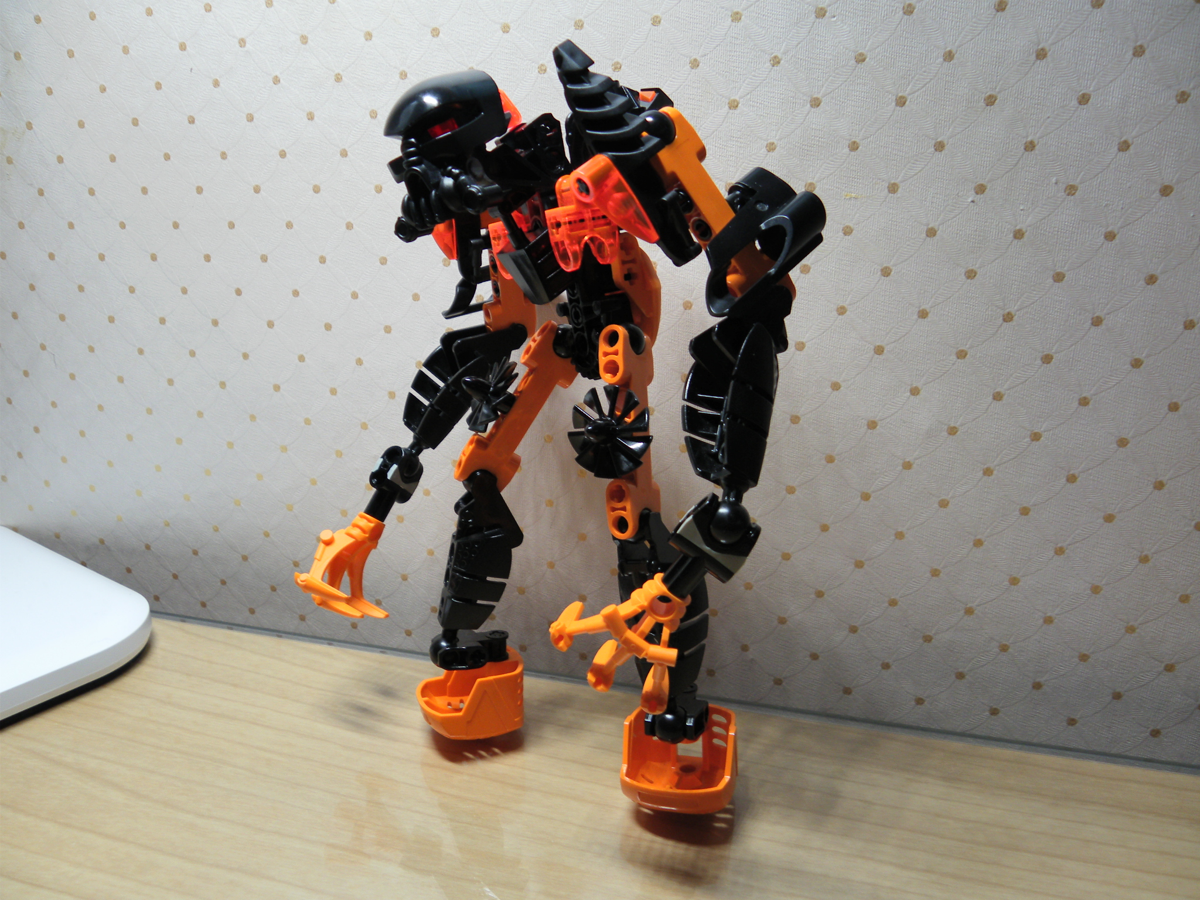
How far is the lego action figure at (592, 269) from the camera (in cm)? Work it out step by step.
Endpoints: (583, 53), (446, 738)
Physical size ≈ 18.8 cm
Size in the image = √((583 - 446)² + (738 - 53)²) = 699 px
Focal length ≈ 900 px
Distance = focal length · physical size / size in the image = 900 · 18.8 / 699 = 24.2 cm
